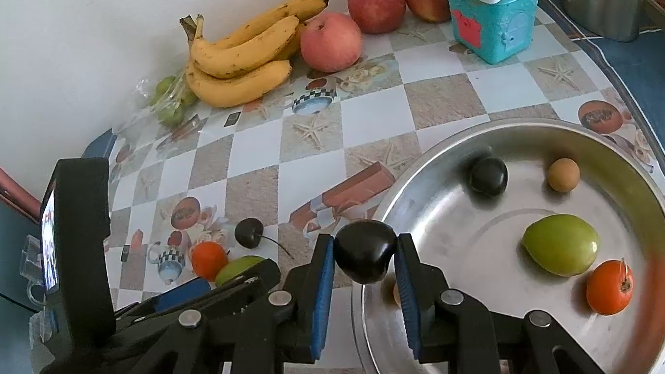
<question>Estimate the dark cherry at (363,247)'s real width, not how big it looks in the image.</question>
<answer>roughly 23 millimeters</answer>
